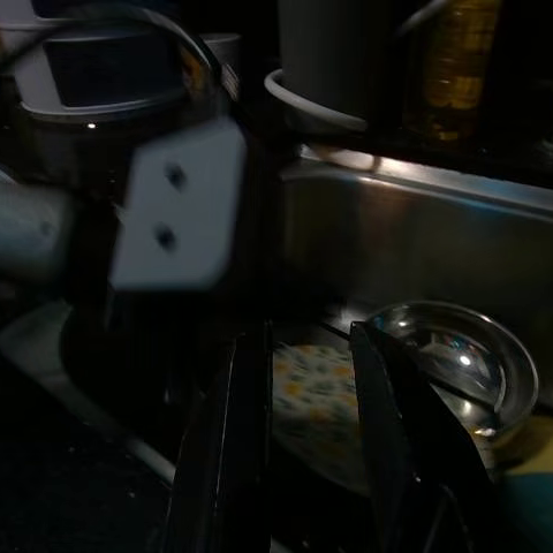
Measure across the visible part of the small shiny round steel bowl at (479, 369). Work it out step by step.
True span ~ 15.0 cm
Edges: (417, 301), (525, 419)
Span in pixels = sqrt((525 - 417)**2 + (419 - 301)**2) = 160 px
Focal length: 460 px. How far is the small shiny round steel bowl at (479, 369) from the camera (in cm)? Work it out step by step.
Depth = focal length * true span / span in pixels = 460 * 15.0 / 160 = 43.1 cm
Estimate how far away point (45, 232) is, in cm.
17.6
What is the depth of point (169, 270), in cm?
13.7
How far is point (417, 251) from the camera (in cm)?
49.4
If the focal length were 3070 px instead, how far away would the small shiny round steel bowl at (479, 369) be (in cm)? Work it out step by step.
Depth = focal length * true span / span in pixels = 3070 * 15.0 / 160 = 287.8 cm
